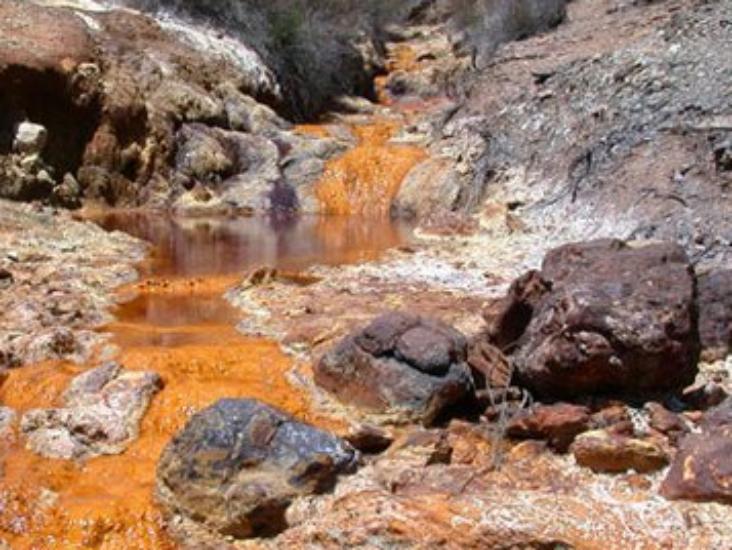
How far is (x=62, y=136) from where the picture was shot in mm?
14286

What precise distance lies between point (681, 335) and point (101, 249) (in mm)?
6324

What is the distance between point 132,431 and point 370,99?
1465 cm

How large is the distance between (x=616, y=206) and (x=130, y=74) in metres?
7.12

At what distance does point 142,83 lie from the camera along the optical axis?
1532 centimetres

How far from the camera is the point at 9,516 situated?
5.62 m

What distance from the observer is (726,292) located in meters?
7.51

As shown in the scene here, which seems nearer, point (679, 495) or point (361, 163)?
point (679, 495)

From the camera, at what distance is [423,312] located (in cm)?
853

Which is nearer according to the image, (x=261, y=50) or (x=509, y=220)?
(x=509, y=220)

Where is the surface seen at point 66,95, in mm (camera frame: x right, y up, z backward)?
(-3589, 2157, -14381)

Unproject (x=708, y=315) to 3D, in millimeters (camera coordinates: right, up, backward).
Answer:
(2028, -243, -7417)

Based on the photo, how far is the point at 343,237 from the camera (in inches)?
495

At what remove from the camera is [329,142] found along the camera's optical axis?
15.7 m

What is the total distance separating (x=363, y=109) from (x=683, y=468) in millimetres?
14226

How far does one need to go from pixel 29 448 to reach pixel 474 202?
7.39m

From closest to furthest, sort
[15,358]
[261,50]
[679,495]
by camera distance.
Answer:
[679,495]
[15,358]
[261,50]

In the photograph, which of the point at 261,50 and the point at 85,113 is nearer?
the point at 85,113

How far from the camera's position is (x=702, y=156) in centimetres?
1056

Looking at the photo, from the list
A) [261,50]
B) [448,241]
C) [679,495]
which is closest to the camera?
[679,495]

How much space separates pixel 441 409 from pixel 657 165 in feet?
15.9

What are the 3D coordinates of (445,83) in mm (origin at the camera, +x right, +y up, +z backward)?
(1269, 3079, -19839)

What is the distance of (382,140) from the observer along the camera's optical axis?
16140 millimetres
